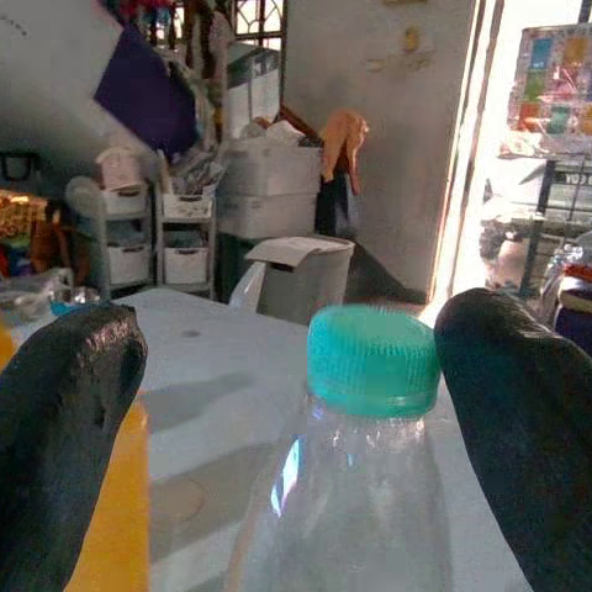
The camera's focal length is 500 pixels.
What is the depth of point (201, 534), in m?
0.33
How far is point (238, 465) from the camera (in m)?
0.40
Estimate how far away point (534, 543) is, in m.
0.07
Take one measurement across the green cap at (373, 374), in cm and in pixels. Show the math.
Real size ≈ 2.5 cm
Opposite edges: (373, 308), (373, 416)
Apparent size = 416 - 308 = 108 px
